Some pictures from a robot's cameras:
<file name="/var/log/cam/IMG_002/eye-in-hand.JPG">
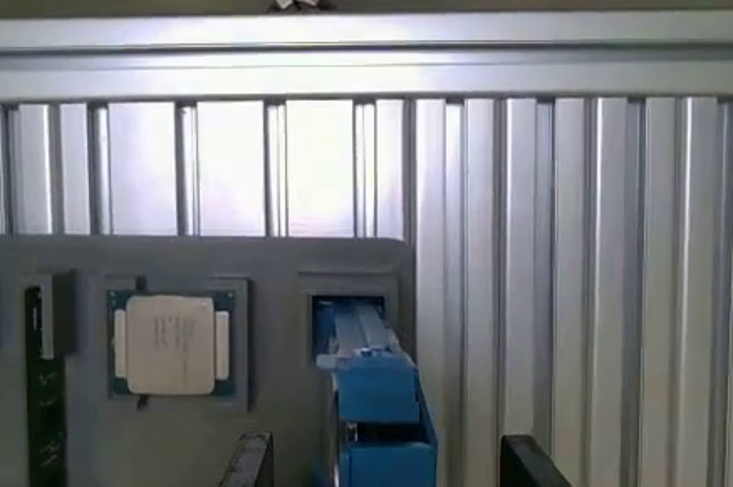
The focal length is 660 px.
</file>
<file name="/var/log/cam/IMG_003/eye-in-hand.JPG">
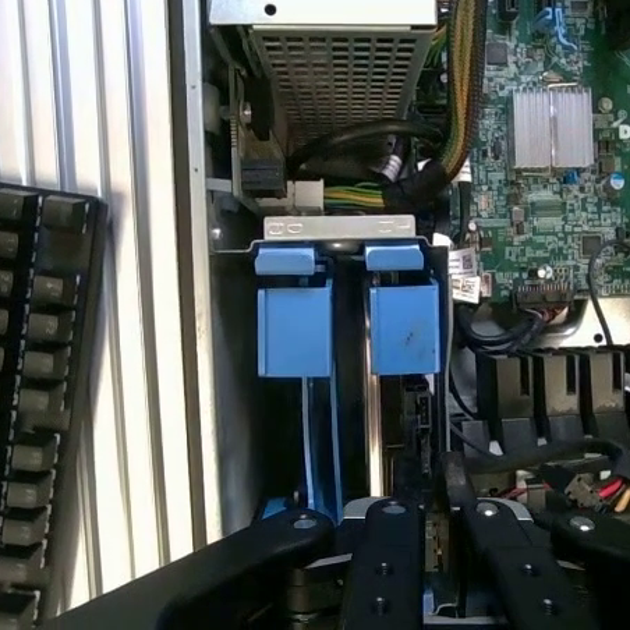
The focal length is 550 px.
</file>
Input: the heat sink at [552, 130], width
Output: 0.043 meters
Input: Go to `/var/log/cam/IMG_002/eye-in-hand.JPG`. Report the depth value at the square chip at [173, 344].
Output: 0.275 meters
